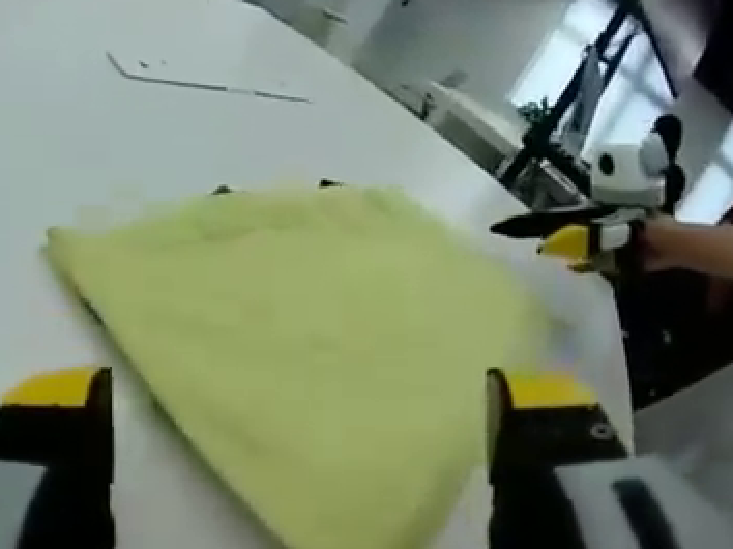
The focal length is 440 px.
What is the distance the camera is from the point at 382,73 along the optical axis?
16.655 ft

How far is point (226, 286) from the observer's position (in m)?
0.212

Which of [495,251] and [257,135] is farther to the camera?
[495,251]

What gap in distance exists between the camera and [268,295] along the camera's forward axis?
228 mm

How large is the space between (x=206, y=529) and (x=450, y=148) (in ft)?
2.891

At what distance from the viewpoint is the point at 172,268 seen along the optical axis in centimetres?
19.7

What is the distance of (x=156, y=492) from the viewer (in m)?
0.123

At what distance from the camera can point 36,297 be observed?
13.9 centimetres

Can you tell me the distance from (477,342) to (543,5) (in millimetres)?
5391

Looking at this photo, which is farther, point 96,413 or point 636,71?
point 636,71

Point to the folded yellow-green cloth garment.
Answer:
(307, 344)

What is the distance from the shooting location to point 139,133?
26.7 centimetres

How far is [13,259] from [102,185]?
8.2 cm

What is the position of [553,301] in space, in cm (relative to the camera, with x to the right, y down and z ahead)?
(23.8, 4.2, 52.0)

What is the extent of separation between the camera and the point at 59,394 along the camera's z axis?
0.085 metres

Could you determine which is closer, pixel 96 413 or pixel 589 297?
pixel 96 413

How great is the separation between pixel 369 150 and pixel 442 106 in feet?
6.571

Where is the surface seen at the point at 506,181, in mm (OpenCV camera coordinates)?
(375, -231, 1099)
